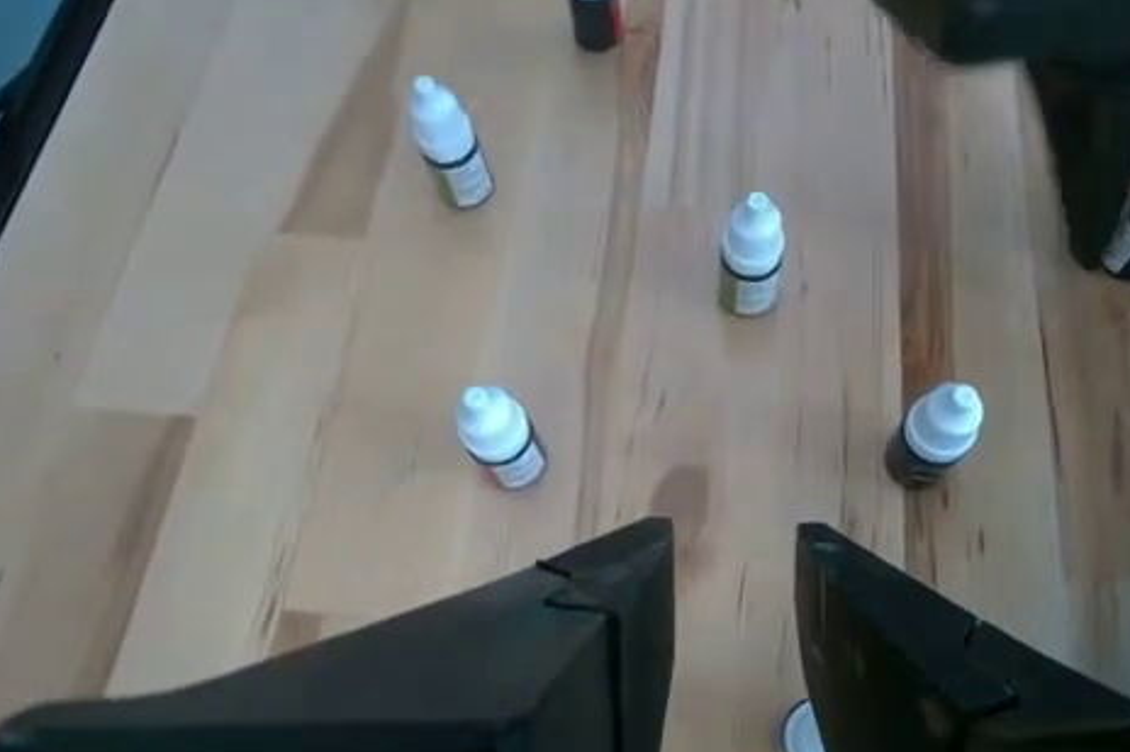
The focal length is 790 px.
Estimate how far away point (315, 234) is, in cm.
27.4
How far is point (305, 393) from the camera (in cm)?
25.1
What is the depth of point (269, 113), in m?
0.296
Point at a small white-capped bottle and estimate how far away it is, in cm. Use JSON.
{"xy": [753, 237], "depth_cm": 22.1}
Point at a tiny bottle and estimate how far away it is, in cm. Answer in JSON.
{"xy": [936, 436], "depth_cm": 20.1}
